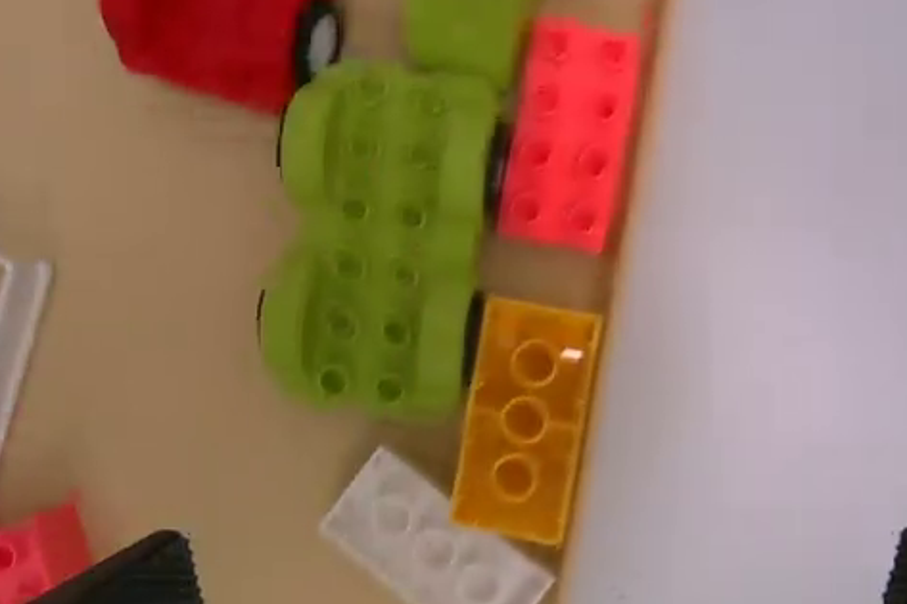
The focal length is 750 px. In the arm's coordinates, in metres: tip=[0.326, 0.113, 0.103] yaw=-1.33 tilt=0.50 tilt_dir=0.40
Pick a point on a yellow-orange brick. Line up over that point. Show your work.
Yellow-orange brick: pixel (526, 415)
Going straight down, the gripper lands at: (579, 440)
Offset right in the picture ~ -0.015 m
Offset up in the picture ~ 0.007 m
Picture right, in the arm's axes = (cos(yaw), sin(yaw)) = (cos(-1.33), sin(-1.33)) = (0.238, -0.971)
Picture up, in the arm's axes = (-sin(yaw), cos(yaw)) = (0.971, 0.238)
Move = offset right * picture right + offset up * picture up = -0.015 * (0.238, -0.971) + 0.007 * (0.971, 0.238) = (0.003, 0.016) m
Target = tip + move = (0.326, 0.113) + (0.003, 0.016) = (0.329, 0.129) m
Length of the move = sqrt(0.003**2 + 0.016**2) = 0.016 m
Lined up already (within 0.02 m)? 0.016 < 0.02, so yes
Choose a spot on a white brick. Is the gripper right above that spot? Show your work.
White brick: pixel (434, 549)
Going straight down, the gripper lands at: (579, 440)
Offset right in the picture ~ -0.044 m
Offset up in the picture ~ -0.035 m
Picture right, in the arm's axes = (cos(yaw), sin(yaw)) = (cos(-1.33), sin(-1.33)) = (0.238, -0.971)
Picture up, in the arm's axes = (-sin(yaw), cos(yaw)) = (0.971, 0.238)
Move = offset right * picture right + offset up * picture up = -0.044 * (0.238, -0.971) + (-0.035) * (0.971, 0.238) = (-0.044, 0.034) m
Target = tip + move = (0.326, 0.113) + (-0.044, 0.034) = (0.282, 0.147) m
Length of the move = sqrt((-0.044)**2 + 0.034**2) = 0.056 m
Lined up (within 0.02 m)? 0.056 >= 0.02, so no
